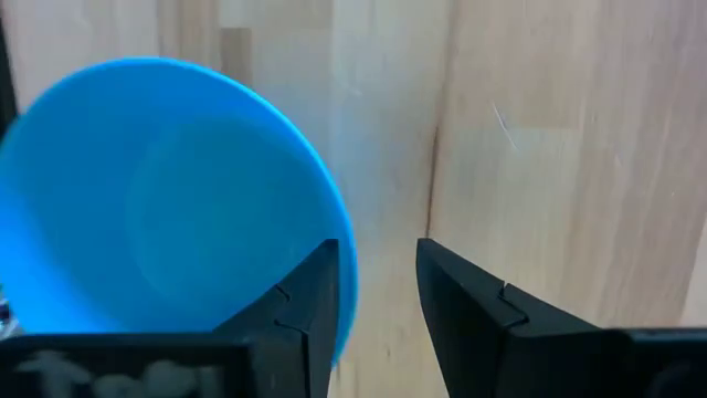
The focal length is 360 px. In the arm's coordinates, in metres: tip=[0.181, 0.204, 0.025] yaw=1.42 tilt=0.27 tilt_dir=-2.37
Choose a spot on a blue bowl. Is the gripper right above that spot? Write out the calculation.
Blue bowl: at (170, 198)
Where the gripper would land: (397, 230)
Error right in the picture ~ -0.093 m
Error up in the picture ~ 0.010 m
Picture right, in the arm's axes = (cos(yaw), sin(yaw)) = (cos(1.42), sin(1.42)) = (0.150, 0.989)
Picture up, in the arm's axes = (-sin(yaw), cos(yaw)) = (-0.989, 0.150)
Move = error right * picture right + error up * picture up = -0.093 * (0.150, 0.989) + 0.010 * (-0.989, 0.150) = (-0.024, -0.090) m
Target = tip + move = (0.181, 0.204) + (-0.024, -0.090) = (0.157, 0.114) m
Length of the move = sqrt((-0.024)**2 + (-0.090)**2) = 0.093 m
Lined up (within 0.02 m)? 0.093 >= 0.02, so no
